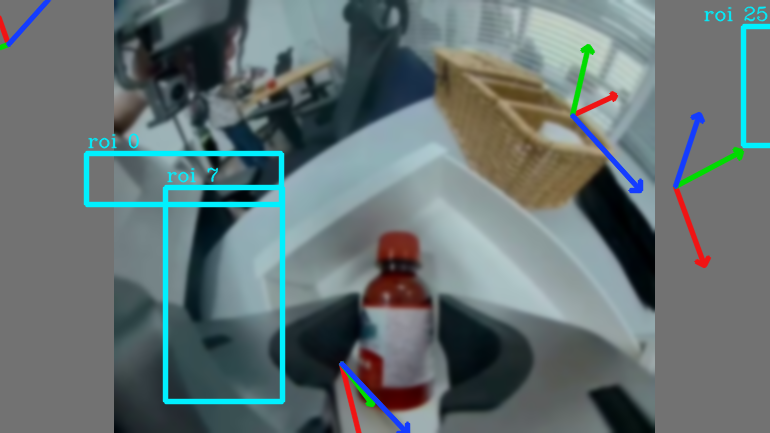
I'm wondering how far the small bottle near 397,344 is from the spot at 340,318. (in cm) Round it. 3 centimeters
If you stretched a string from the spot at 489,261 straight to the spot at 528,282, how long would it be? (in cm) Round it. 4 centimeters
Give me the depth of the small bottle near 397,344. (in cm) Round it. 7 centimeters
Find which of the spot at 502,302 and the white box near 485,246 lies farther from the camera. the white box near 485,246
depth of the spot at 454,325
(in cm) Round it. 7 centimeters
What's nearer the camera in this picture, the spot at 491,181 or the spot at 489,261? the spot at 489,261
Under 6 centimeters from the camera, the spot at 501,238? no
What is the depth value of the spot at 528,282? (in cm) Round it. 9 centimeters
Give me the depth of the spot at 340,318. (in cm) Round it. 7 centimeters
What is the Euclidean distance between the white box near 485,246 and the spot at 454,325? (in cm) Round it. 8 centimeters
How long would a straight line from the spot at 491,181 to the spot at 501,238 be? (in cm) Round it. 6 centimeters
